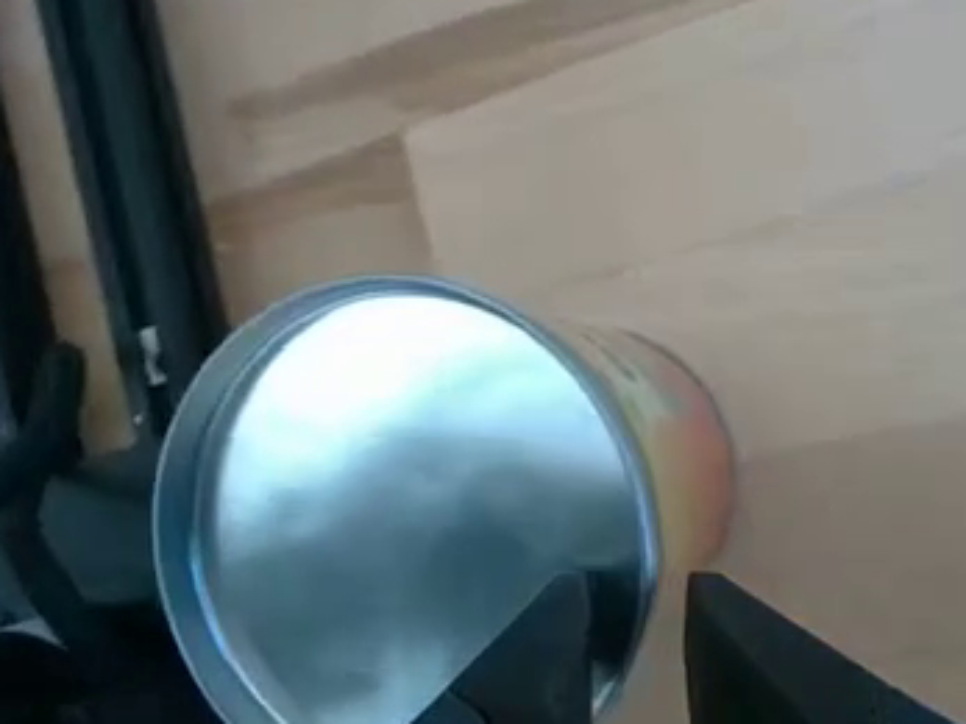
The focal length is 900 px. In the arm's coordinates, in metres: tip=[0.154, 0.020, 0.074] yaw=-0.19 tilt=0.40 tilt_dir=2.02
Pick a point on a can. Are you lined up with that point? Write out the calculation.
Can: pixel (399, 516)
Spot straight below the gripper: (631, 606)
Offset right in the image ≈ -0.032 m
Offset up in the image ≈ 0.010 m
Image right, in the arm's axes = (cos(yaw), sin(yaw)) = (cos(-0.19), sin(-0.19)) = (0.982, -0.189)
Image up, in the arm's axes = (-sin(yaw), cos(yaw)) = (0.189, 0.982)
Move = offset right · image right + offset up · image up = -0.032 · (0.982, -0.189) + 0.010 · (0.189, 0.982) = (-0.030, 0.016) m
Target = tip + move = (0.154, 0.020) + (-0.030, 0.016) = (0.124, 0.036) m
Distance to move = √((-0.030)² + 0.016²) = 0.034 m
Lined up (within 0.02 m)? 0.034 ≥ 0.02, so no
